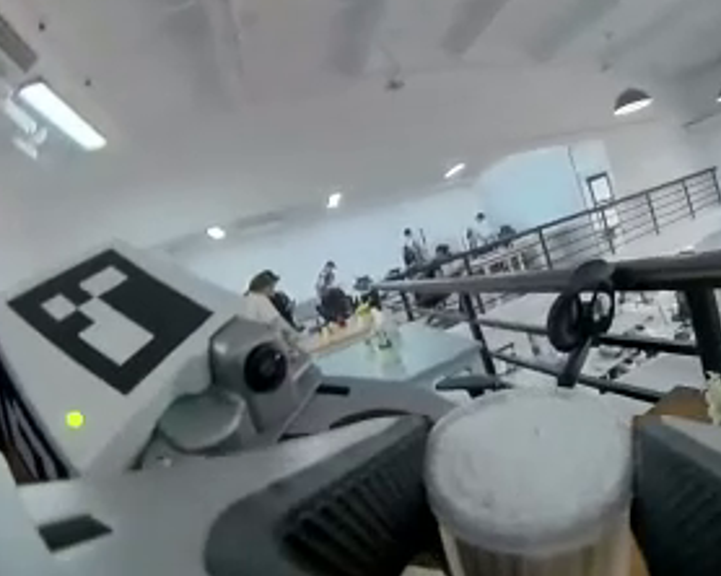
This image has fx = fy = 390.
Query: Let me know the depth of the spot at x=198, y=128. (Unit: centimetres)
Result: 470 centimetres
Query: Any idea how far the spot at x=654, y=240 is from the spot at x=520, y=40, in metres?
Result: 3.59 metres
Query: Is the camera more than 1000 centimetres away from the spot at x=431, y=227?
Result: nope
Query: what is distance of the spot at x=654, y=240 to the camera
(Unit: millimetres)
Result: 4601 millimetres
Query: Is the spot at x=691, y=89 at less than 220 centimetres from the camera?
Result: nope
